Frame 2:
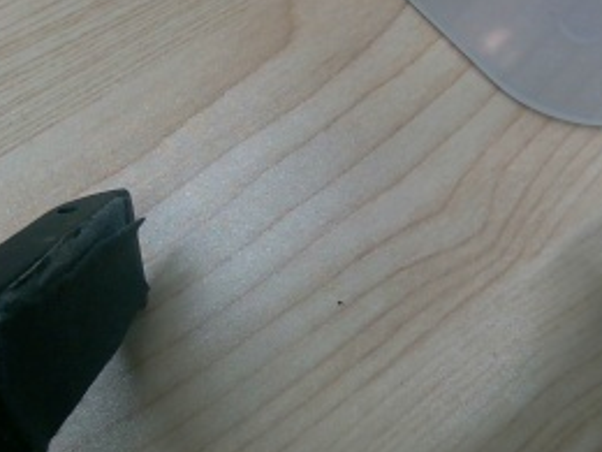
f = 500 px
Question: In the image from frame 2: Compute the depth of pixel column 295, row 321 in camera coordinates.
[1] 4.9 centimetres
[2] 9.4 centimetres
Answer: [2] 9.4 centimetres

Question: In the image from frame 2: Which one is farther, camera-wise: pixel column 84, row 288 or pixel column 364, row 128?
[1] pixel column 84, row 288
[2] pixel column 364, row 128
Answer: [2] pixel column 364, row 128

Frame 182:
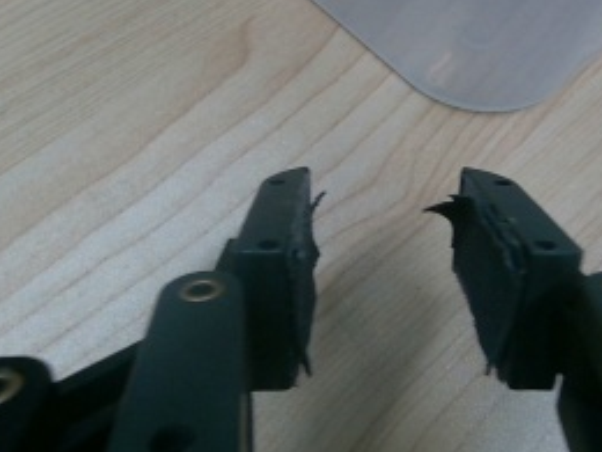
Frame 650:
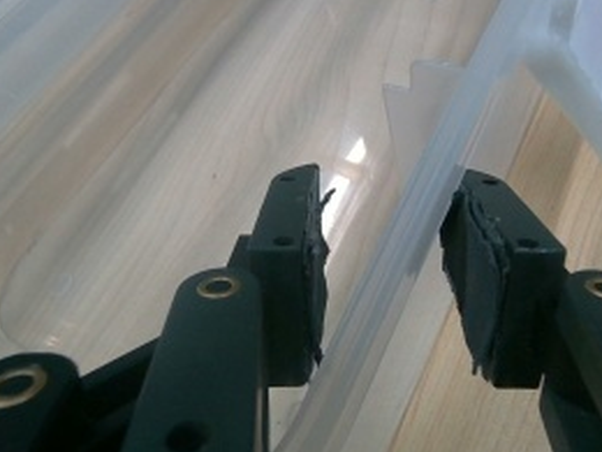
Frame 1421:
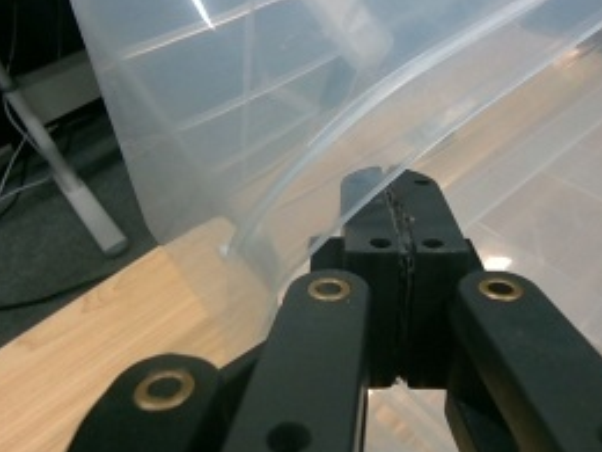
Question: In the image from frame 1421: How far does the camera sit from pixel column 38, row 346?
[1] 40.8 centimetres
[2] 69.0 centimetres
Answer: [1] 40.8 centimetres

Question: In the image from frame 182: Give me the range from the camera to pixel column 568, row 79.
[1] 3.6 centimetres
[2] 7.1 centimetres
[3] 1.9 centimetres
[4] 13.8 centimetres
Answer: [4] 13.8 centimetres

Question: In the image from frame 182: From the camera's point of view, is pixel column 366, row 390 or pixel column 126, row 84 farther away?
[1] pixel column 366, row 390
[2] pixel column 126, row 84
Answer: [2] pixel column 126, row 84

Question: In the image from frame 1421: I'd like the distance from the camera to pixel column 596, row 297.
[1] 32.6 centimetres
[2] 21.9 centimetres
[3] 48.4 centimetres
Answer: [1] 32.6 centimetres

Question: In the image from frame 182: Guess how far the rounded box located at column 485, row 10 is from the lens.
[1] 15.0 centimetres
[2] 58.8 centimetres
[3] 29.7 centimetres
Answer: [1] 15.0 centimetres

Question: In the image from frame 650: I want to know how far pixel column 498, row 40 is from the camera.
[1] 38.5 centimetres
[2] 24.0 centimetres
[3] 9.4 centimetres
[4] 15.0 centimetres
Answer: [3] 9.4 centimetres

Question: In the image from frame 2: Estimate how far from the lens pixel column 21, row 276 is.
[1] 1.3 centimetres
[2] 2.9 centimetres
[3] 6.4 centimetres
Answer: [3] 6.4 centimetres

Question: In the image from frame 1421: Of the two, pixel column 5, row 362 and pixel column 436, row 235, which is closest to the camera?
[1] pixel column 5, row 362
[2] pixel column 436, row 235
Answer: [2] pixel column 436, row 235

